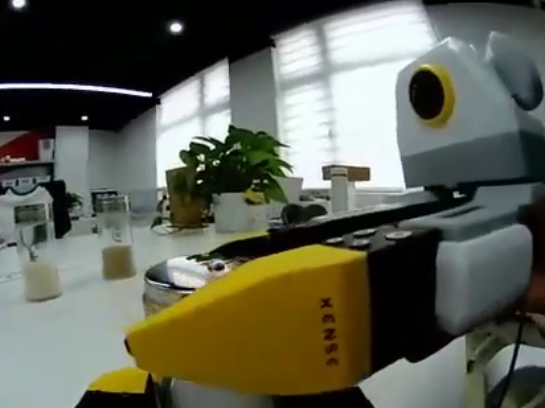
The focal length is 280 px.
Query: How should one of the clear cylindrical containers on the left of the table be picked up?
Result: Grip it gently around the sides and keep it upright so that it doesn't tip over or spill.
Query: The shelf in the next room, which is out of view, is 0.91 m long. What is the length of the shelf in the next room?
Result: The shelf in the next room is 0.91 m long.
Query: Compute the depth of the potted plant at (236, 173) in camera coordinates.
Result: 0.909 meters.
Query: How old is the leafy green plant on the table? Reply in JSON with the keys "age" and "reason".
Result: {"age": null, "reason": "The plant's age can't be told from a photo."}
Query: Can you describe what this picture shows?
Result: A yellow, black and grey gripper reaches over a white table with clear cylindrical containers and a leafy green plant, in a room with bright windows.
